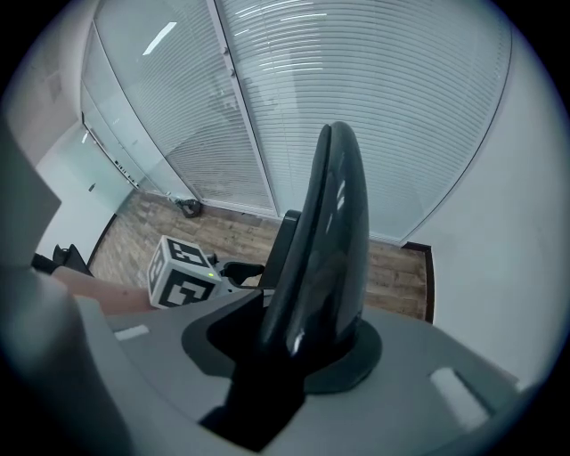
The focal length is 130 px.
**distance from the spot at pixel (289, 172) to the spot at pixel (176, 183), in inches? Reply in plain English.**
As the crow flies, the spot at pixel (289, 172) to the spot at pixel (176, 183) is 56.2in.

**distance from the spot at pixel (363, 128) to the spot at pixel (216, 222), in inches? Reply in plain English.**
As the crow flies, the spot at pixel (363, 128) to the spot at pixel (216, 222) is 56.4in.

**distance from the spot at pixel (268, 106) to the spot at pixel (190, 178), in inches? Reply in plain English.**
As the crow flies, the spot at pixel (268, 106) to the spot at pixel (190, 178) is 44.6in.

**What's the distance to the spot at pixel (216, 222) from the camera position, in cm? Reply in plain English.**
Relative to the camera, the spot at pixel (216, 222) sits at a depth of 134.6cm.

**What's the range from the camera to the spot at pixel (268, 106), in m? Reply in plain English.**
Along the camera's viewing axis, the spot at pixel (268, 106) is 0.491m out.

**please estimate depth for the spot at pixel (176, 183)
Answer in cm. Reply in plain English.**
The spot at pixel (176, 183) sits 131.9cm from the camera.

